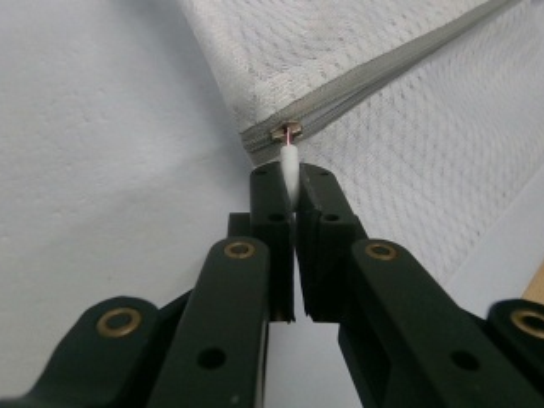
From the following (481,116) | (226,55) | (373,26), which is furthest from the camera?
(481,116)

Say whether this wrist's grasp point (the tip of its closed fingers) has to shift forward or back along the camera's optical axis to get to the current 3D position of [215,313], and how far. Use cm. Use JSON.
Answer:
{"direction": "back", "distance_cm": 5.2}

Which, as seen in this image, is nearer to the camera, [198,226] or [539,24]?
[198,226]

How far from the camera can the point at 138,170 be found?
0.386 feet

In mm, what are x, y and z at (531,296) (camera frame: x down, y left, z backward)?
(44, -122, -175)

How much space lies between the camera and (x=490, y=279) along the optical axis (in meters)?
0.17

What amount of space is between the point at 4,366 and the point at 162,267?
45mm

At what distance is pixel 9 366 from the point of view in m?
0.09

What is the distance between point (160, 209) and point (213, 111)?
0.04 m

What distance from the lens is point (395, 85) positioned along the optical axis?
0.554ft

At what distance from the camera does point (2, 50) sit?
0.11 metres

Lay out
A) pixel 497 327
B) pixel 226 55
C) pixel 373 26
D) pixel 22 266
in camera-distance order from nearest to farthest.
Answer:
pixel 497 327
pixel 22 266
pixel 226 55
pixel 373 26

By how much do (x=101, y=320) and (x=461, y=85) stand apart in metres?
0.20

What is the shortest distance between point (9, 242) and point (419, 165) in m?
0.16

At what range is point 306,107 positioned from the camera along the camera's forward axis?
0.13 meters

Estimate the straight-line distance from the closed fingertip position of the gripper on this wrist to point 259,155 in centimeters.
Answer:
2.6

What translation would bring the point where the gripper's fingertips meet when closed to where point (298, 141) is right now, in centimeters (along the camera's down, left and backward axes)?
(-2.5, -0.2, -2.3)

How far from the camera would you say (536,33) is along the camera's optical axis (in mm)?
248

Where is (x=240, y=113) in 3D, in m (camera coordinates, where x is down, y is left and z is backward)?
(-0.028, 0.010, -0.115)

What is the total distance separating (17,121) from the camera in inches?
4.24

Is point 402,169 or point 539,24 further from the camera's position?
point 539,24

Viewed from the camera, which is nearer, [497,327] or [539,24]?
[497,327]

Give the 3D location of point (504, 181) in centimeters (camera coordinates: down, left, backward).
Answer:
(-1.2, -11.8, -18.9)

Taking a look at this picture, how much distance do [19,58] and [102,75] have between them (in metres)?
0.02

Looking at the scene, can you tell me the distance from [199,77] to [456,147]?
0.412ft

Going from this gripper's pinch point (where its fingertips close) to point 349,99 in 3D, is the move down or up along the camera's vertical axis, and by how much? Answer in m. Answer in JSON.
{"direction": "up", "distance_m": 0.044}

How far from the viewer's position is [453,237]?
0.538 ft
